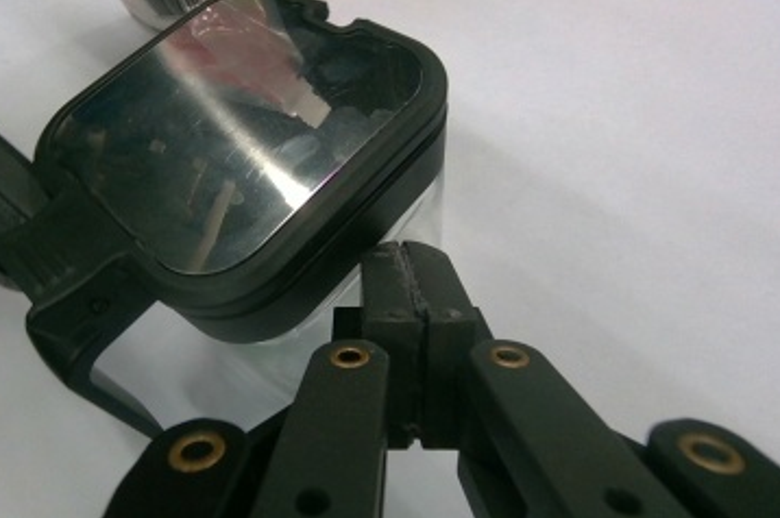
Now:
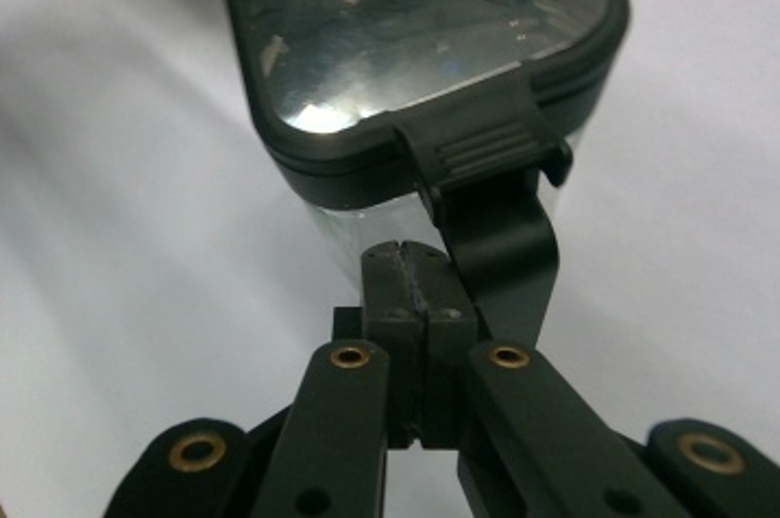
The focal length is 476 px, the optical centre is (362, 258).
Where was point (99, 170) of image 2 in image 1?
hidden
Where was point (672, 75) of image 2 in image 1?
[645, 218]
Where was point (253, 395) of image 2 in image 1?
out of view
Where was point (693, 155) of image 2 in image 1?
[671, 312]
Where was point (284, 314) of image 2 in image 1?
hidden
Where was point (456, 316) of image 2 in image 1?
on the gripper
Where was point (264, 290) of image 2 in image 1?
hidden
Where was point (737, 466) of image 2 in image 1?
on the gripper
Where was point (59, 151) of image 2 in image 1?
out of view
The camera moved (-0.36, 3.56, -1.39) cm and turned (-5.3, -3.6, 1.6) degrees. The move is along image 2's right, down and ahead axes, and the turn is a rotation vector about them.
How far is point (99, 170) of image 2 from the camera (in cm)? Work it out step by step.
In image 1: hidden, so can't triangulate
Estimated depth ~ 21.8 cm
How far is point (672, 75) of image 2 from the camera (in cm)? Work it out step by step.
In image 1: (645, 218)
Lens distortion: small
Corrected for the turn = (645, 218) rotated by (5.3, 3.6, -1.6) degrees = (689, 162)
Shift in y = 162 - 75 = 87 px
Pixels from centre = 162 - 258 = -96 px
Depth = (focal length * move down - pixels from centre * move ahead) / shift = (476 * 3.56 - (-96) * (-1.39)) / 87 = (1694.56 - 133.44) / 87 = 1561.12 / 87 = 17.9 cm
